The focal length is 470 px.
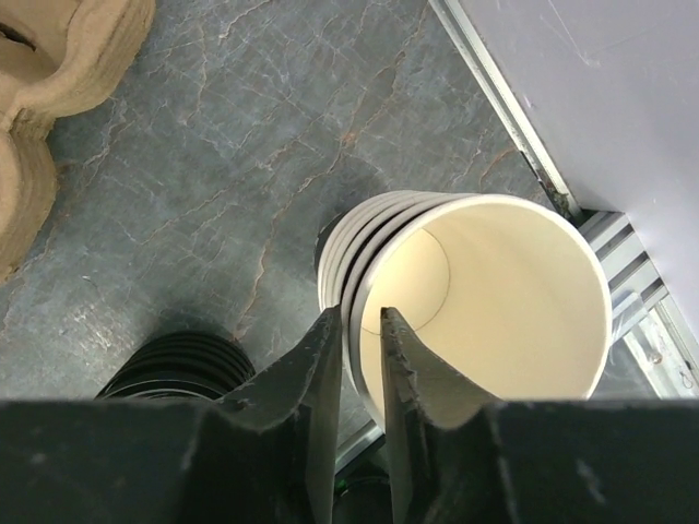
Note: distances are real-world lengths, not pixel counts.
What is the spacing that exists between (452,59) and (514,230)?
19.8 cm

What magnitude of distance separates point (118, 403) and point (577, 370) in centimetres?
16.6

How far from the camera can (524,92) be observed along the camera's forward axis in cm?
34.8

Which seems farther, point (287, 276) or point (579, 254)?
point (287, 276)

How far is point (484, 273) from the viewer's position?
0.724 feet

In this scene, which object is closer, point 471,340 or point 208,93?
point 471,340

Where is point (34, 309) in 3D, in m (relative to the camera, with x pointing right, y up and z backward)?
(-0.196, -0.030, -0.299)

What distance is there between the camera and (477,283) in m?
0.227

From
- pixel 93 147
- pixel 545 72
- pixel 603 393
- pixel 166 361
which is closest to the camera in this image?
pixel 166 361

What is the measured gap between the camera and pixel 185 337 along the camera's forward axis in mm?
290

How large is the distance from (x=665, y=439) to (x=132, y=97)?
0.323 meters

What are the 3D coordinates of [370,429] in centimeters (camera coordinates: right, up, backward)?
(1.7, -12.8, -36.0)

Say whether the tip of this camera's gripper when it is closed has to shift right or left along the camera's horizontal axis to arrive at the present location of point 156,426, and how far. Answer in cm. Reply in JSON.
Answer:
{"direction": "left", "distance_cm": 1.7}

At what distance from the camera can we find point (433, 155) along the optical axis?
336 millimetres

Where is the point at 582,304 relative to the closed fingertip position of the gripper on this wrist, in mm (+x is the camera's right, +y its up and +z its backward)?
(81, 2, -18)

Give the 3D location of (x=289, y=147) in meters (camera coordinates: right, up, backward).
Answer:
(-0.039, 0.076, -0.315)

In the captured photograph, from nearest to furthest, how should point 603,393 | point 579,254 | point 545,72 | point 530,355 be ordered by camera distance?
point 579,254, point 530,355, point 545,72, point 603,393

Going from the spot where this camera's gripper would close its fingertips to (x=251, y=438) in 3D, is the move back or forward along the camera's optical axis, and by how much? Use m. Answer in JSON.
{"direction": "back", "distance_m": 0.107}

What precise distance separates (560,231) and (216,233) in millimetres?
223

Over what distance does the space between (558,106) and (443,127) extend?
9.3 cm

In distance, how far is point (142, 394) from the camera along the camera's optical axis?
23.3 cm

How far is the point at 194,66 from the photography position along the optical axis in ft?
0.972

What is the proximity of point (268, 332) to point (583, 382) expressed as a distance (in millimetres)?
220

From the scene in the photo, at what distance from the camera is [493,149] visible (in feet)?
1.132

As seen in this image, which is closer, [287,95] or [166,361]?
[166,361]

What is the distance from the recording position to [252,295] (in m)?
0.325

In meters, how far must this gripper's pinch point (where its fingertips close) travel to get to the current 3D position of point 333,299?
0.044
